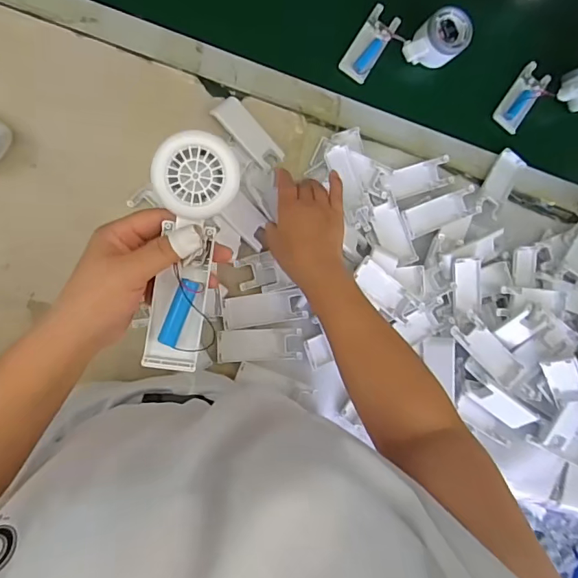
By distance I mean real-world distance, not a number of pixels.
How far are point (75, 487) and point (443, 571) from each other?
0.650 ft

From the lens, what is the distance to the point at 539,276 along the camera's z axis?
2.092 feet

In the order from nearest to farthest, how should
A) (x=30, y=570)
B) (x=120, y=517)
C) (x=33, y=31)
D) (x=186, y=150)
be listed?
(x=30, y=570) < (x=120, y=517) < (x=186, y=150) < (x=33, y=31)

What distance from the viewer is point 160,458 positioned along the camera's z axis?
269mm

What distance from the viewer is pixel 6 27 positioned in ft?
1.621

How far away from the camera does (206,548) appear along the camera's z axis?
0.727 feet

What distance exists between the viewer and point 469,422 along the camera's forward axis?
0.636 metres

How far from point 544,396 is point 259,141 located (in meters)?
0.494

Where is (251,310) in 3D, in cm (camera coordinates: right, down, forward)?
(-4.8, 2.6, 57.6)

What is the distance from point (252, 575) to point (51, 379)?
6.76 inches

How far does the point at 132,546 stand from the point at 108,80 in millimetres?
504

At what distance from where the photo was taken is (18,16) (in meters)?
0.496

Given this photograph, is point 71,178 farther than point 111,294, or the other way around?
point 71,178

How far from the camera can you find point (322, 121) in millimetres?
585

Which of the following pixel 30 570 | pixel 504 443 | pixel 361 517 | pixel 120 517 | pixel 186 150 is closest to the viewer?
pixel 30 570

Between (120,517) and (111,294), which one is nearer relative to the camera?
(120,517)

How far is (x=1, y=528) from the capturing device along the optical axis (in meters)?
0.221

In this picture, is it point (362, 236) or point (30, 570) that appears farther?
point (362, 236)

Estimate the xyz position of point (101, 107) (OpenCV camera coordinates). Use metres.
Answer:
(-0.226, -0.218, 0.531)

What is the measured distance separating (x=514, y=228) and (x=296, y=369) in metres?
0.356

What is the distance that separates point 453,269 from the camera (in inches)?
23.58

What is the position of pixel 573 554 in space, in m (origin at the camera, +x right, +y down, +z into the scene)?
(0.516, 0.482, 0.896)

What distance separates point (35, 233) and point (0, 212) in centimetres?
4.3
